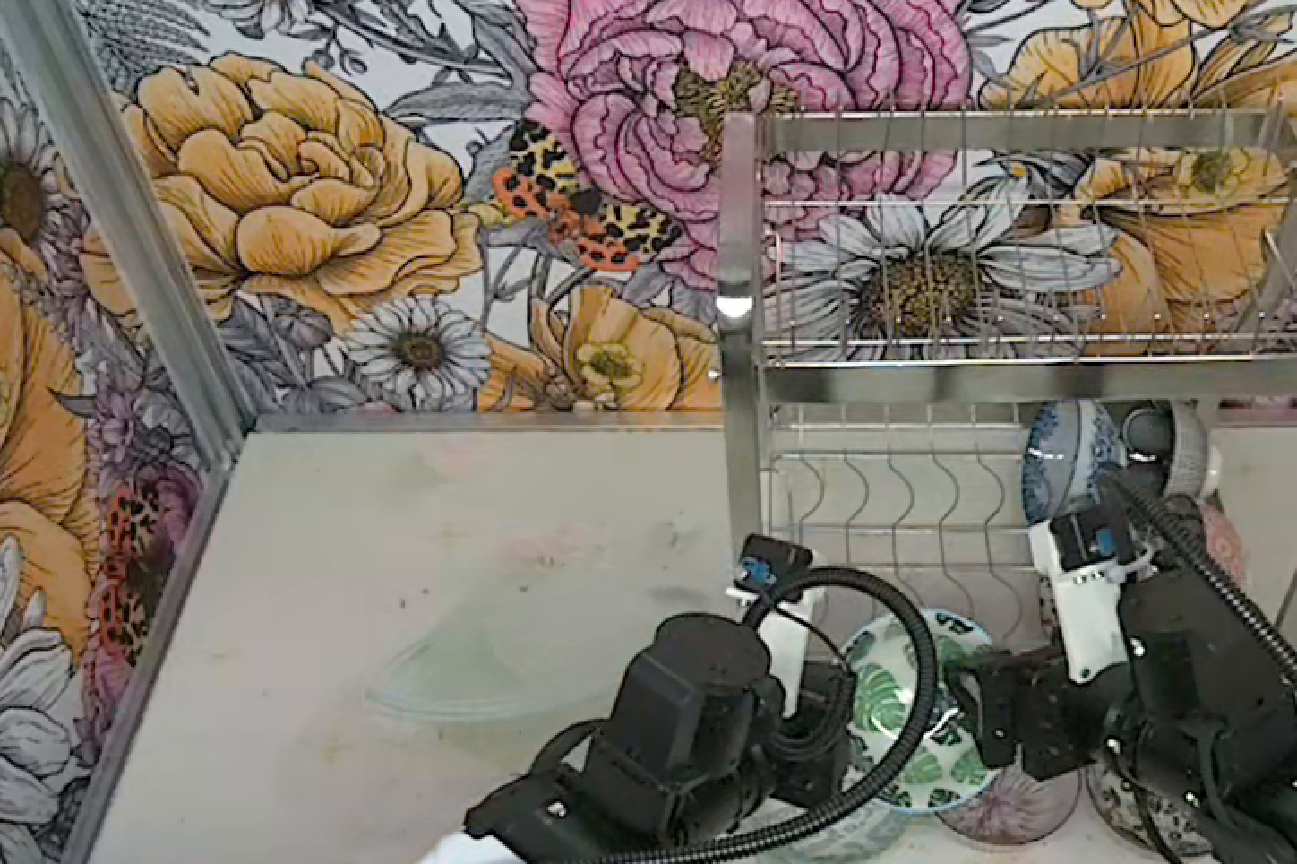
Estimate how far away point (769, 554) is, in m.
0.714
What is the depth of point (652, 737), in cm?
61.4
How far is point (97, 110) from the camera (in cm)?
99.4
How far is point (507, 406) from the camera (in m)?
1.257
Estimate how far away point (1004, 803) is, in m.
0.975
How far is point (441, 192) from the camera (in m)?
1.079
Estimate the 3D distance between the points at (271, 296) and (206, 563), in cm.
23.4
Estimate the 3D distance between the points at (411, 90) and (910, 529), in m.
0.509
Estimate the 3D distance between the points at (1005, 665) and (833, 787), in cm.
11.6
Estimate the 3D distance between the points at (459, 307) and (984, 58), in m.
0.486
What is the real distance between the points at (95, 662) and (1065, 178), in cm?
84.4
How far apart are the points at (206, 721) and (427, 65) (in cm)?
51.4
